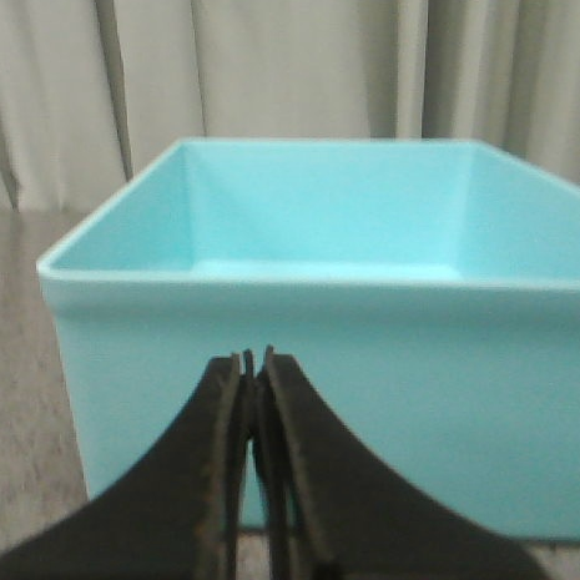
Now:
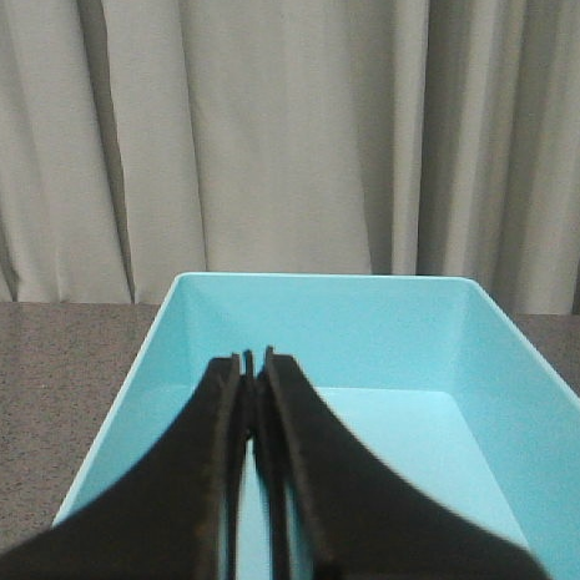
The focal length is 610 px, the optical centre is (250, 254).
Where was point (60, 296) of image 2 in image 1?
[60, 202]
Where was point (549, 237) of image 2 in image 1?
[554, 137]
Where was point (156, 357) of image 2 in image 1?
[156, 194]
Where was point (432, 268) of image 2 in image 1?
hidden
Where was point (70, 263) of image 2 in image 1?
[70, 170]
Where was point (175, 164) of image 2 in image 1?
[175, 61]
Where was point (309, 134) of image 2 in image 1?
[312, 27]
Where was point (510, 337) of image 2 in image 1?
[516, 170]
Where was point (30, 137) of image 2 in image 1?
[29, 37]
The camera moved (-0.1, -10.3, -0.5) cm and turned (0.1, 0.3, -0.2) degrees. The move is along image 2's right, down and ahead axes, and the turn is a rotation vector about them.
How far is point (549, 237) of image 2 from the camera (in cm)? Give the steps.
Same point in image 1: (554, 137)
Lens distortion: small
Without the rotation = (554, 137) rotated by (-0.1, -0.3, 0.2) degrees = (550, 139)
Disparity in y = 139 − 237 = -98 px
Pixels from centre = 139 − 254 = -115 px
Depth = (focal length × move down − pixels from centre × move ahead) ÷ disparity = (610 × (-10.3) − (-115) × (-0.5)) ÷ (-98) = (-6283 − 57.5) ÷ (-98) = -6340.5 ÷ (-98) = 64.7 cm
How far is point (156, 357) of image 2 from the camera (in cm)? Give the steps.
Same point in image 1: (156, 194)
Lens distortion: small
Without the rotation = (156, 194) rotated by (-0.1, -0.3, 0.2) degrees = (153, 195)
Disparity in y = 195 − 357 = -162 px
Pixels from centre = 195 − 254 = -59 px
Depth = (focal length × move down − pixels from centre × move ahead) ÷ disparity = (610 × (-10.3) − (-59) × (-0.5)) ÷ (-162) = (-6283 − 29.5) ÷ (-162) = -6312.5 ÷ (-162) = 39.0 cm
